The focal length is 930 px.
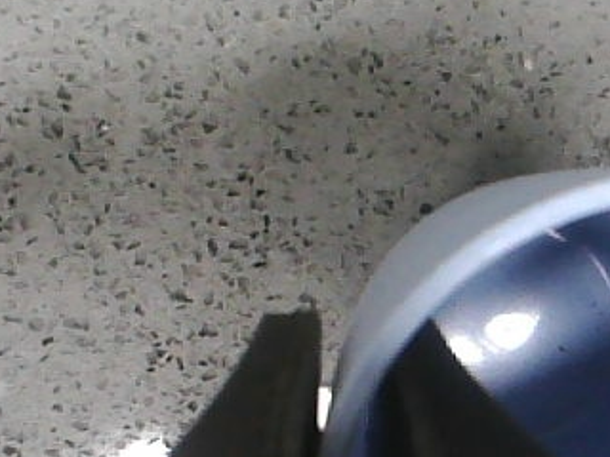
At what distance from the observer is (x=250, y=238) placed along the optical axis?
19.7 centimetres

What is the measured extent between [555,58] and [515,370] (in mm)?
67

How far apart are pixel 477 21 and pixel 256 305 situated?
7.7 cm

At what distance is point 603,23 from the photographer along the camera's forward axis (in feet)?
0.655

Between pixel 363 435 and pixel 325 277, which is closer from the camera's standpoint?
pixel 363 435

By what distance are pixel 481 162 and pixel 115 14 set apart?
3.27 inches

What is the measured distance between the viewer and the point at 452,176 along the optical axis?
19.9 centimetres

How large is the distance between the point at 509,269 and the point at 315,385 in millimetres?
97

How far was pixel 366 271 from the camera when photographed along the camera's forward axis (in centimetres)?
19.9

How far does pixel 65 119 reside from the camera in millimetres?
192

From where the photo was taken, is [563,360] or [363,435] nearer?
[363,435]

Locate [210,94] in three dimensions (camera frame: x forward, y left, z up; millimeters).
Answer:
(194, 20, 28)

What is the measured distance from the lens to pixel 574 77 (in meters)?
0.200

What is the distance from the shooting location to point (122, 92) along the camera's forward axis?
193 mm

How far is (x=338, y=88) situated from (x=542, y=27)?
1.84 inches

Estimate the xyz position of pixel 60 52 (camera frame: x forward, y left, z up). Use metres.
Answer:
(0.191, 0.050, 0.036)

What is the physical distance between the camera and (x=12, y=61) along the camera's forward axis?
19.1cm

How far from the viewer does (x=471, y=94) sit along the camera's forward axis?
0.198m

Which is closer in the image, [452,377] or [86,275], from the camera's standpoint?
[452,377]

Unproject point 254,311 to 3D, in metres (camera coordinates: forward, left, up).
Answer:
(0.198, 0.011, -0.017)

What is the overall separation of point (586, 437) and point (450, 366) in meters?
0.097
